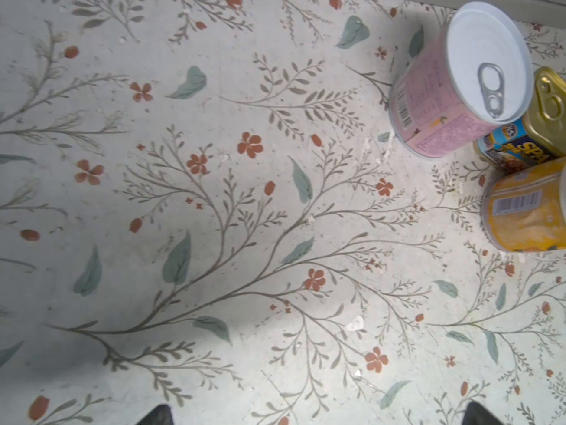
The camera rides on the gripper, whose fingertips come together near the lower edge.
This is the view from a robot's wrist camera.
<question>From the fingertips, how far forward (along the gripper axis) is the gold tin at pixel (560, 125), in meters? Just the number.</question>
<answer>0.183</answer>
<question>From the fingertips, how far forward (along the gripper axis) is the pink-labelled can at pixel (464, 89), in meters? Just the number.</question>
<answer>0.142</answer>
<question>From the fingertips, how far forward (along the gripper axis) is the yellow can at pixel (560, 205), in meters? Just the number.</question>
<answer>0.127</answer>
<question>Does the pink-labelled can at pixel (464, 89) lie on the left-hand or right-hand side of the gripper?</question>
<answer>right</answer>
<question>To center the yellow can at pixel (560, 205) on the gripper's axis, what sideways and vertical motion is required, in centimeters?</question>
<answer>16.8 to the right / 2.6 up</answer>
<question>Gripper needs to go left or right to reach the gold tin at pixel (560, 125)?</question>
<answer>right</answer>
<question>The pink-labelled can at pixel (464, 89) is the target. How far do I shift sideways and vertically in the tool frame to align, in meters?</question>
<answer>0.094 to the right / 0.092 up</answer>
